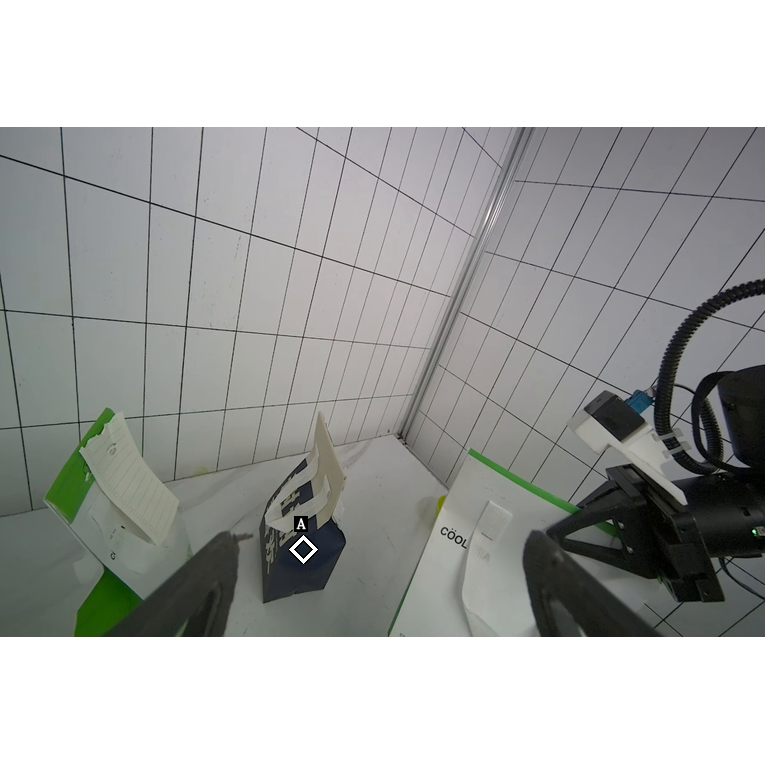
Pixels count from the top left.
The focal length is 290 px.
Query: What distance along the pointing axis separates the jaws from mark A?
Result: 20.4 cm
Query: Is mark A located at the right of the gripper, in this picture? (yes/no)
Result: no
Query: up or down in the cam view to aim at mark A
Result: down
